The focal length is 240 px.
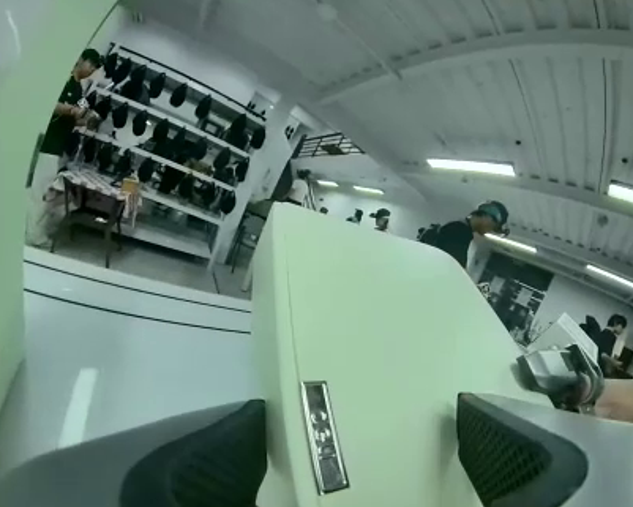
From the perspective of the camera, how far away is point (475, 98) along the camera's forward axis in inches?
75.55

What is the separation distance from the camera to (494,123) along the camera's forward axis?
205.8 centimetres

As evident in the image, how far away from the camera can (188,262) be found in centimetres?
279.9

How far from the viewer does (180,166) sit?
8.066ft

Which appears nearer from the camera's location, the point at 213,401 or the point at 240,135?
the point at 213,401

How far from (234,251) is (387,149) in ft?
10.395

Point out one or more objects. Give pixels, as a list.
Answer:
- folder (359, 362)

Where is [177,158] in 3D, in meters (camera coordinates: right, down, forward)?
(-1.548, -1.060, 2.503)

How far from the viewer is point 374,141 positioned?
4011mm

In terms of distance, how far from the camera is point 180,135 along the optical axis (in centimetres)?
236.2

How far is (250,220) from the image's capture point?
352.6 centimetres

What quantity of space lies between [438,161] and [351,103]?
159.7 centimetres

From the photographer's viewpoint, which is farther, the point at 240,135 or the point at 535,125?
the point at 240,135

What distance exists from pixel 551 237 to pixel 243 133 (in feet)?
18.192

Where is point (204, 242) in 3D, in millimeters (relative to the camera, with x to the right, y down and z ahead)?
(-1554, -173, 3278)

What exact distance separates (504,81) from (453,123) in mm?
1028

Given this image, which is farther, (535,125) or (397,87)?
(397,87)

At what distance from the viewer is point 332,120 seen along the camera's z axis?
3.641 metres
